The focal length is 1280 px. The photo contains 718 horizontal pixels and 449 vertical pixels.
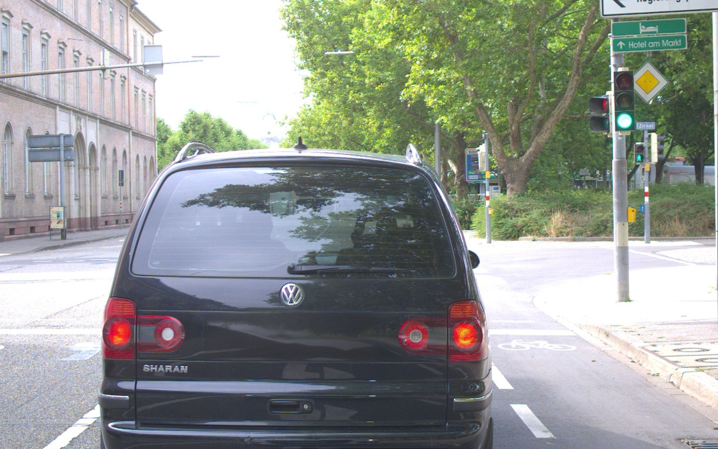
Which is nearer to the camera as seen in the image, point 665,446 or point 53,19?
point 665,446

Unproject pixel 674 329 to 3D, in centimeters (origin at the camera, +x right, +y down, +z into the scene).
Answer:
(334, 115, 1349)

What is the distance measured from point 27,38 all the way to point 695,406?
148 ft

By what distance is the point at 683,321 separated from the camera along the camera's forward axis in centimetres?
1458

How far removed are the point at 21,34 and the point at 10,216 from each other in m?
7.58

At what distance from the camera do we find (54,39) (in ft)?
181

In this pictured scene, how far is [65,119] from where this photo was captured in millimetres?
57112

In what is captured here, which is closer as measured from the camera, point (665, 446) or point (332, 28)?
point (665, 446)

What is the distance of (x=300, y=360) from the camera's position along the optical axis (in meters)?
5.22

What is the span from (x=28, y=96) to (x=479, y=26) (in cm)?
1840

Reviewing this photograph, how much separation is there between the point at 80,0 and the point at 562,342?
5073cm

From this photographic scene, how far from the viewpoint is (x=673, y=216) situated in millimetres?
38786

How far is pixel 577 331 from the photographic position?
578 inches

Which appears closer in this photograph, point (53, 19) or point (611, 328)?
point (611, 328)

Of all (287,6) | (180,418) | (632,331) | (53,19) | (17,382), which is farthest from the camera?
(287,6)

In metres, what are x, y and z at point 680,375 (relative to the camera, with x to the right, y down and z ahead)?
(2.72, 1.29, 10.76)

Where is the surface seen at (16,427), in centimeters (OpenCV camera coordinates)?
(-225, 136, 847)

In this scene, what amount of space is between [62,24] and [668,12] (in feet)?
144

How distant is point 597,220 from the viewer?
39774 mm

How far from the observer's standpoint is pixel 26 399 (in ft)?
31.8

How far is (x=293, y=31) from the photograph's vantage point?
61.7m

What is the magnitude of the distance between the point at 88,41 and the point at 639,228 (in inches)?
1300

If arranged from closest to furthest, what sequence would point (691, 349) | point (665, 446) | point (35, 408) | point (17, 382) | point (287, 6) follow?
point (665, 446), point (35, 408), point (17, 382), point (691, 349), point (287, 6)
